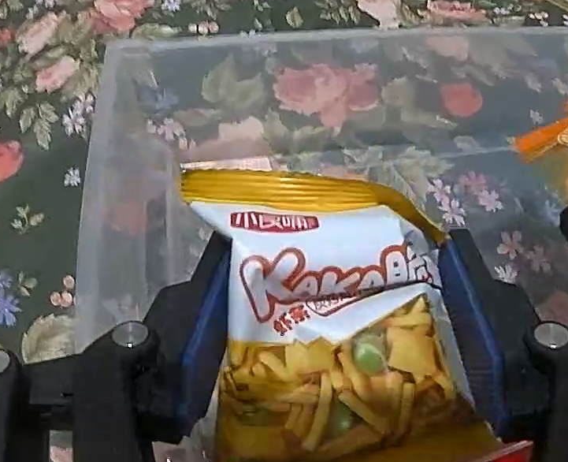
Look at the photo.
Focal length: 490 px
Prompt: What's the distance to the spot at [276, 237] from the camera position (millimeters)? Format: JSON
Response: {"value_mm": 103}

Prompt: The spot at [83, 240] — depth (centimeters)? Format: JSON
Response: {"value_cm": 13.1}

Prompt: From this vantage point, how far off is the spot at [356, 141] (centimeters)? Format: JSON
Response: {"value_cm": 23.7}

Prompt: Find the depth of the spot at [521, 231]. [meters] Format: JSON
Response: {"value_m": 0.214}

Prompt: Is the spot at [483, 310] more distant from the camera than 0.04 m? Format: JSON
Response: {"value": true}

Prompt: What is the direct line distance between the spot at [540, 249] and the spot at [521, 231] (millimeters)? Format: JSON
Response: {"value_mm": 13}

